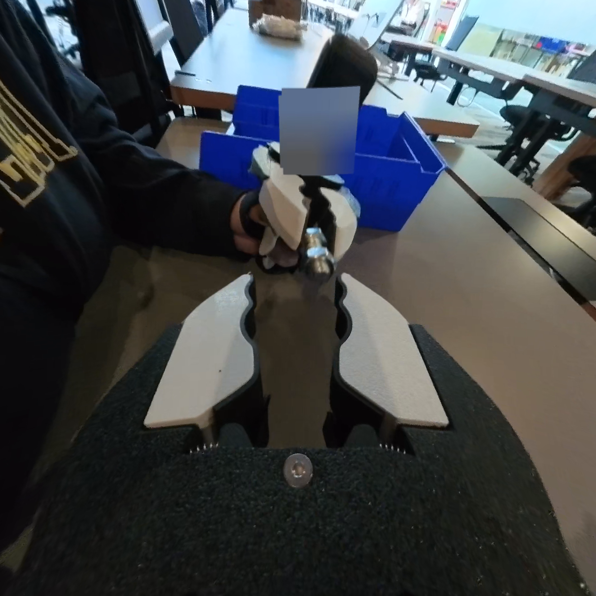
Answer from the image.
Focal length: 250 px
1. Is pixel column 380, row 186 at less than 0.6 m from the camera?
Yes
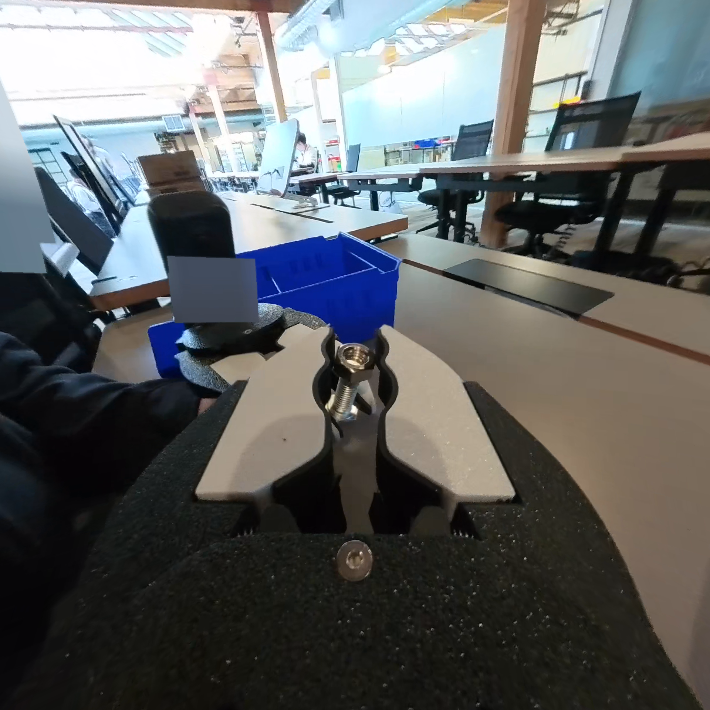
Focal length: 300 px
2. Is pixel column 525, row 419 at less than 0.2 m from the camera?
No
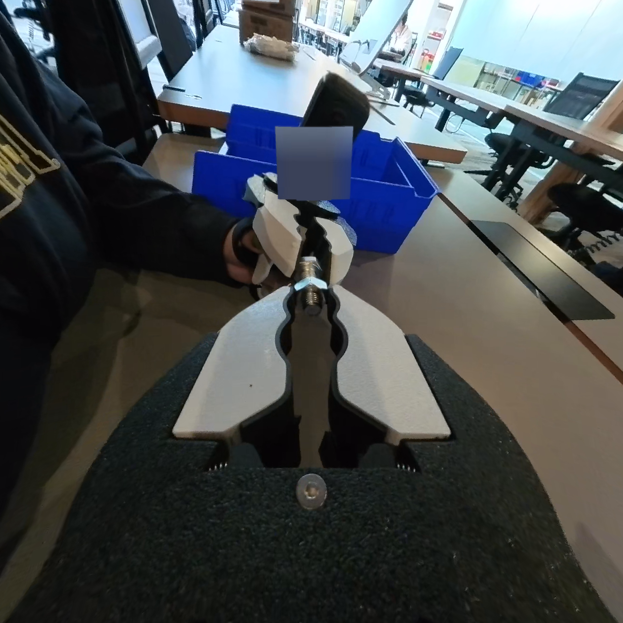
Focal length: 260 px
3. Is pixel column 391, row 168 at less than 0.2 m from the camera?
No
